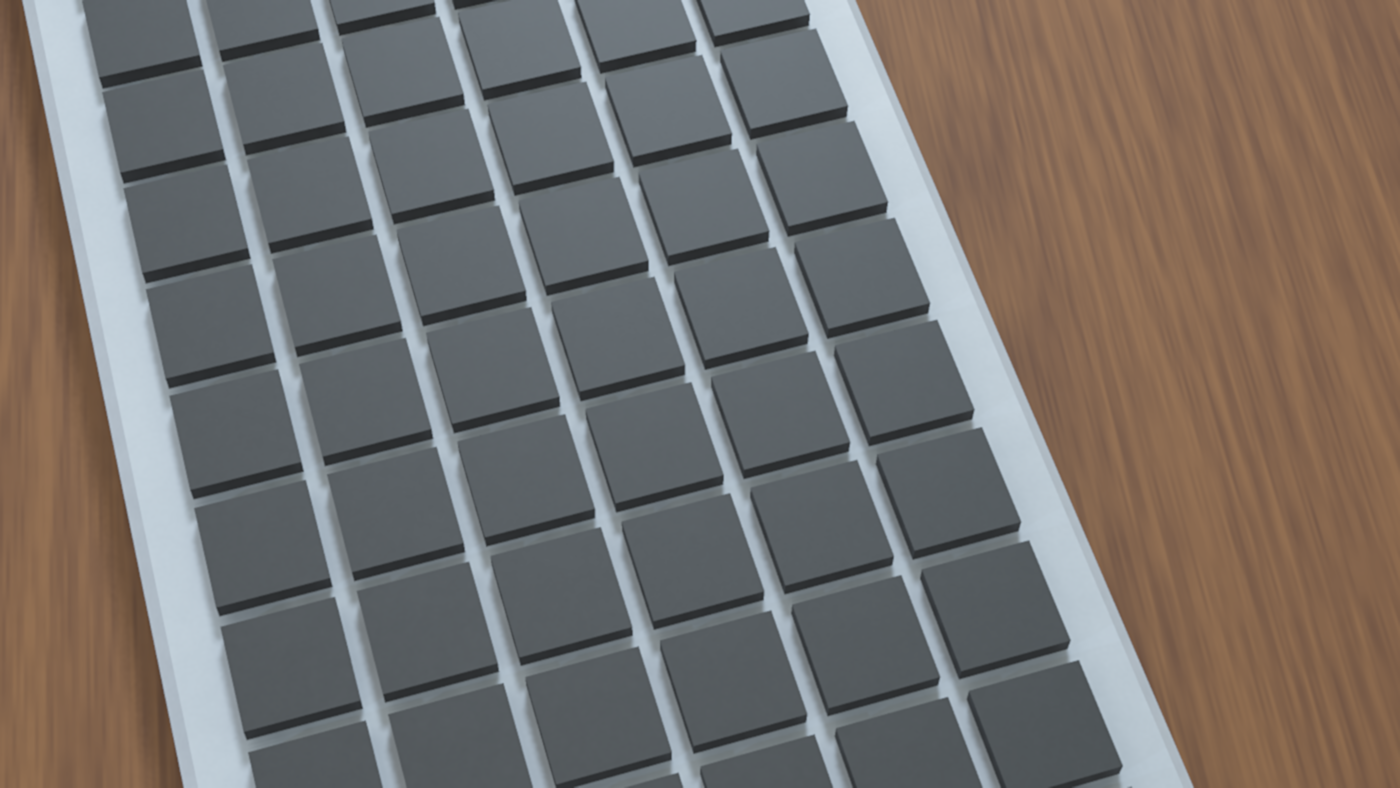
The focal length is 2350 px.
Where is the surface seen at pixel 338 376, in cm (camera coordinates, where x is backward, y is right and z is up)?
(-34.2, -5.2, 0.3)

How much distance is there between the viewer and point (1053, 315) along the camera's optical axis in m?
0.369

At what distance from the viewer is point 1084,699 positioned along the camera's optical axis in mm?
318

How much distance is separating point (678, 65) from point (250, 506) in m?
0.099

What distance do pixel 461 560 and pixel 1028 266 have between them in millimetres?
105

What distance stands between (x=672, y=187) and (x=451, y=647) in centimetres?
8.2

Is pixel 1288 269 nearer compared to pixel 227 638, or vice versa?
pixel 227 638

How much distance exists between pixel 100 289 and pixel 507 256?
6.1cm

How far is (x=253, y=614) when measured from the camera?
326 mm

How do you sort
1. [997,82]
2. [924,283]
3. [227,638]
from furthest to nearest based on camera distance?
1. [997,82]
2. [924,283]
3. [227,638]

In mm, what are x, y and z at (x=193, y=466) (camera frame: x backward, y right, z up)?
(-334, -72, -10)

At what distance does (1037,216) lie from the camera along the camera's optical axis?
378mm

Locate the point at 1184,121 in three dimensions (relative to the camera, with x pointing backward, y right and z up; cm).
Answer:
(-38.8, 8.0, 4.5)

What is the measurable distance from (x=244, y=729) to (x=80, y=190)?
3.77 inches

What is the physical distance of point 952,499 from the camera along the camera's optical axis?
1.093 feet

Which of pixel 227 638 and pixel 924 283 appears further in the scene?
pixel 924 283

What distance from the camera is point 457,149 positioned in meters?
0.362

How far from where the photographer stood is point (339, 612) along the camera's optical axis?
326mm

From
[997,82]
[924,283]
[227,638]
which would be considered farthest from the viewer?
[997,82]

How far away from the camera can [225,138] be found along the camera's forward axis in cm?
36.6

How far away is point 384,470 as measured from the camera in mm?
334

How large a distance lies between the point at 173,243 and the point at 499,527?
6.9 cm
